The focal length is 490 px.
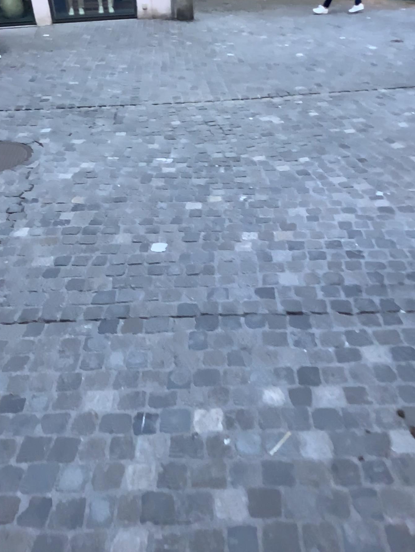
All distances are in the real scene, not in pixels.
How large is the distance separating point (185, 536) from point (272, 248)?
60.7 inches

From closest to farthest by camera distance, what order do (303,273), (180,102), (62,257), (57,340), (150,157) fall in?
(57,340) < (303,273) < (62,257) < (150,157) < (180,102)

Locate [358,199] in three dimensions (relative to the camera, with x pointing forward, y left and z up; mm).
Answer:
(2967, -917, 467)

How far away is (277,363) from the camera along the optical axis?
183cm

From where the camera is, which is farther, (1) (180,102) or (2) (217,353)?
(1) (180,102)

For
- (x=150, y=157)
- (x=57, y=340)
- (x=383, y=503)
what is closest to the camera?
(x=383, y=503)

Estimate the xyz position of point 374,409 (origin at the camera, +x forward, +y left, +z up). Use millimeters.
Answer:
(1621, -550, -440)

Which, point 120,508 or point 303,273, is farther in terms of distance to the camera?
point 303,273

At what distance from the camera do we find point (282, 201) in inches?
117

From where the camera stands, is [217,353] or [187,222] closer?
[217,353]

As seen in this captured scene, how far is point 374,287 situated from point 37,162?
265 centimetres

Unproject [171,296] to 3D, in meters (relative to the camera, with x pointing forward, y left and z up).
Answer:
(2.20, 0.16, -0.09)

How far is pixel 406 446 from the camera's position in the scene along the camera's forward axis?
150 centimetres

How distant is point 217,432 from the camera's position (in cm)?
156

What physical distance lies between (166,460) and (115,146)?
295 cm

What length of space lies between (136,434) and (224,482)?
327mm

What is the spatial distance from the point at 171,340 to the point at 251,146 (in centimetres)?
231

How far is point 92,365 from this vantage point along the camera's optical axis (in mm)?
1845

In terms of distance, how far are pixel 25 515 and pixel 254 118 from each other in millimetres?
3834

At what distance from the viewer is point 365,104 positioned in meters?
4.69

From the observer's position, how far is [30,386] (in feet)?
5.76

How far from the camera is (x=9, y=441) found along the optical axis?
1554 mm

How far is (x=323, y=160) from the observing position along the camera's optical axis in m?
3.53
